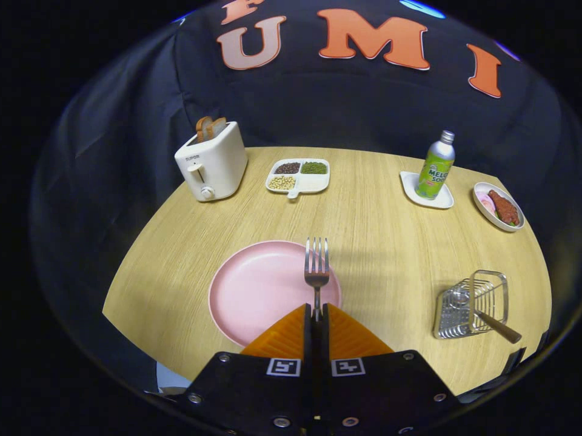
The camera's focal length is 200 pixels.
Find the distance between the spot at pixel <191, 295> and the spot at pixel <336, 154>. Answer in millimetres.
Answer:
597 millimetres
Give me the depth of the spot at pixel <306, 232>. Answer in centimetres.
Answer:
37.6 centimetres
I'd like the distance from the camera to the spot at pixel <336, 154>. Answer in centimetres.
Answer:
60.8 centimetres
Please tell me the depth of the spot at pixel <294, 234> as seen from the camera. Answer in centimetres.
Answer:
37.4 centimetres
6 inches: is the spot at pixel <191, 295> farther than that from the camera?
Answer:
Yes
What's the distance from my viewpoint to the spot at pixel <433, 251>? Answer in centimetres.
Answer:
30.0 centimetres
